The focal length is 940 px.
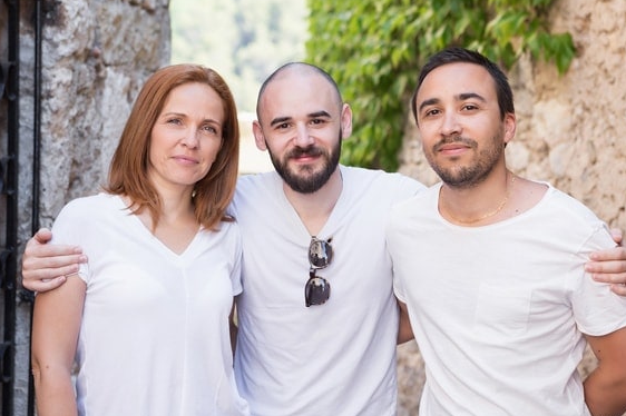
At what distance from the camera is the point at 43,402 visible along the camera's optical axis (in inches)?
90.8

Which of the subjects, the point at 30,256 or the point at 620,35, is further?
the point at 620,35

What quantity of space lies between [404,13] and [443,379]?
3093 millimetres

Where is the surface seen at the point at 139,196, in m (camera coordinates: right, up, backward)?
(-0.46, 0.03, -2.51)

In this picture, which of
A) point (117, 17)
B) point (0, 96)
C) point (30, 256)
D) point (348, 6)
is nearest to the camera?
point (30, 256)

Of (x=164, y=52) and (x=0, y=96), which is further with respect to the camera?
(x=164, y=52)

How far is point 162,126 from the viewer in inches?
100

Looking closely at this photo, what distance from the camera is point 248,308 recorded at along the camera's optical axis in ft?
8.83

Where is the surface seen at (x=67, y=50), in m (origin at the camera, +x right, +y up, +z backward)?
(-0.83, 0.53, -3.18)

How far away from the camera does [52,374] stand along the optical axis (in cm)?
230

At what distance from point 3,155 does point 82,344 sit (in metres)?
0.95

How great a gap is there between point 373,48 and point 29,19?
8.79 feet

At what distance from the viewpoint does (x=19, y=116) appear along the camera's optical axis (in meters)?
3.10

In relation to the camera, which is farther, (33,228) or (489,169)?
(33,228)

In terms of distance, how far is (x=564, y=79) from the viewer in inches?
160

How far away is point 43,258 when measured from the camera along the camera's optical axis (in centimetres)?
233

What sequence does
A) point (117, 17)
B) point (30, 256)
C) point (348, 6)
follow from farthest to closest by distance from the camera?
point (348, 6), point (117, 17), point (30, 256)

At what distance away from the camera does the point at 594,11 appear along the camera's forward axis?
383 centimetres

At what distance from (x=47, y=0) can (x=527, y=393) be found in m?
2.01

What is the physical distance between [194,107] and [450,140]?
2.29 ft

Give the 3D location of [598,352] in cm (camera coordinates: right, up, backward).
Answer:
(70, -36, -232)

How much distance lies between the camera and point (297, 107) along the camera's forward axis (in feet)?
8.91

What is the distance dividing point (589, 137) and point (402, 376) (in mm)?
2044
